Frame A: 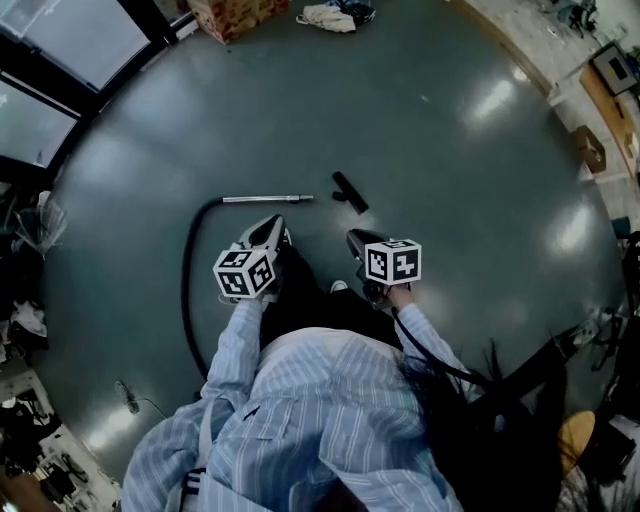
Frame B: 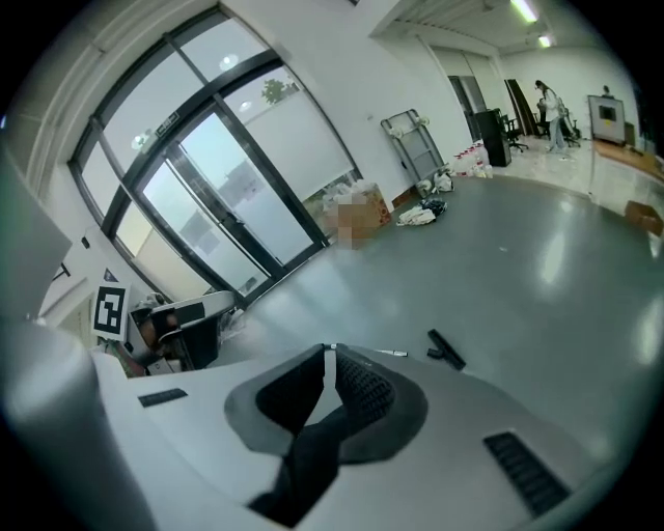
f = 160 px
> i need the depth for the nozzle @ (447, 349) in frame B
about 60.7 cm
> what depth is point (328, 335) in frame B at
about 111.2 cm
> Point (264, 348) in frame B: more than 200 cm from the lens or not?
no
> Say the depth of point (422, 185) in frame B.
about 171.7 cm
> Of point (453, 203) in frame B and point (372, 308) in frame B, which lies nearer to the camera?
point (372, 308) in frame B
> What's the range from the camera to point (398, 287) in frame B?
about 108.8 cm
